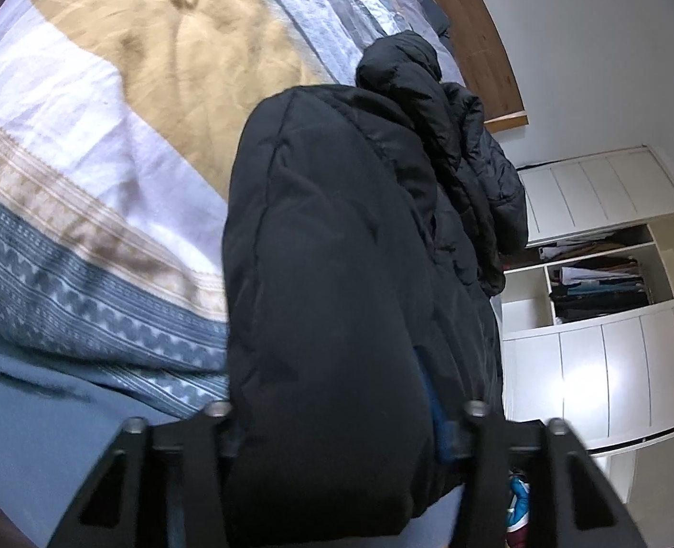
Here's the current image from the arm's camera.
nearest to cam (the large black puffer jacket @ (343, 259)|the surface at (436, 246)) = The large black puffer jacket @ (343, 259).
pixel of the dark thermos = No dark thermos visible.
